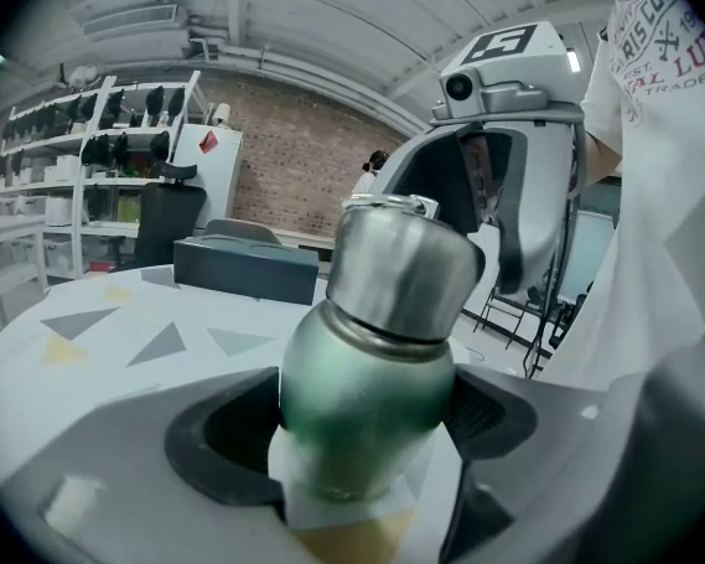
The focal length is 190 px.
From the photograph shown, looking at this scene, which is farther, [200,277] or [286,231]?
[286,231]

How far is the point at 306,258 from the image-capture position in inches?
12.66

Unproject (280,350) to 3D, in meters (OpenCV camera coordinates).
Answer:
(-0.073, 0.069, 0.178)

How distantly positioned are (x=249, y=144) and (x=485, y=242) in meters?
3.564

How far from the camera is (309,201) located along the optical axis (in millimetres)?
2232

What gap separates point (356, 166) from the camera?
7.613ft

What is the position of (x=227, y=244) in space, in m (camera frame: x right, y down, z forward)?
(-0.215, -0.062, 0.285)

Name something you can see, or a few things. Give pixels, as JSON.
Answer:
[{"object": "steel lid", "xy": [404, 268]}]

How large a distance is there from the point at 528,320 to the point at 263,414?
125.49 inches

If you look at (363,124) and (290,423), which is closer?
(290,423)

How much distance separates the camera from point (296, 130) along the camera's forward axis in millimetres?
1851

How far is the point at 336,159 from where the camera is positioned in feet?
7.144

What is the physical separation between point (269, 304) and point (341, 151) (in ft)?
8.504

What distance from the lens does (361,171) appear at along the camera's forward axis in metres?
2.375

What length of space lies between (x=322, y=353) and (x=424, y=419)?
0.196 ft

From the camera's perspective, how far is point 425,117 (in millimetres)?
2197

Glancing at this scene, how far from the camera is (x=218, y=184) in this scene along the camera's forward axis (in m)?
1.225
